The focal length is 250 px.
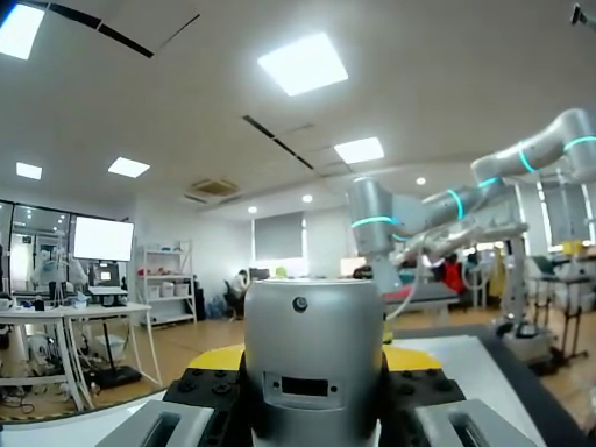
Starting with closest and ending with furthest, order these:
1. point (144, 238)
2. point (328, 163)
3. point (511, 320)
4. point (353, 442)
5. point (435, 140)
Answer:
point (353, 442)
point (511, 320)
point (435, 140)
point (328, 163)
point (144, 238)

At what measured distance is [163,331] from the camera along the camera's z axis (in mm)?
3495

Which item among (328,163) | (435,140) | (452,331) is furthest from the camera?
(328,163)

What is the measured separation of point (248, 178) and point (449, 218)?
390.5 cm

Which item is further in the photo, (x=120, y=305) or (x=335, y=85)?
(x=335, y=85)

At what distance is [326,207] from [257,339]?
5.483 meters

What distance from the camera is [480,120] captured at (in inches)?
89.34

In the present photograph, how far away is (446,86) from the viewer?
6.127ft

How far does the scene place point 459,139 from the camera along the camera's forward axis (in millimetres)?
2790

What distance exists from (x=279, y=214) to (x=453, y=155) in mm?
3971

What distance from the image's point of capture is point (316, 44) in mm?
1509

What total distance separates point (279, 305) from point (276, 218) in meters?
5.811

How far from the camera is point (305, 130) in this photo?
2887mm

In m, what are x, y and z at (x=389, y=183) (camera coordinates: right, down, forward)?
(1.693, -0.772, 4.358)

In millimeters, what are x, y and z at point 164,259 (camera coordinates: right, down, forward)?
(-2831, 697, 4642)

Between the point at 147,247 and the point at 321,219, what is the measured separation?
12.276ft

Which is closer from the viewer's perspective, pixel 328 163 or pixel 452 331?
pixel 452 331

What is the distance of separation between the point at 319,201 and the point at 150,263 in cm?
380.6

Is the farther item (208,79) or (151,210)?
(151,210)

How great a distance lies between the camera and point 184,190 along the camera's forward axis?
14.588ft

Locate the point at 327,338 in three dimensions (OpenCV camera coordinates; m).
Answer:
(0.008, 0.034, 0.068)

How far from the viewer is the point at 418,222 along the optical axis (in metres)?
0.583

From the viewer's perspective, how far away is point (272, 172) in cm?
406.9
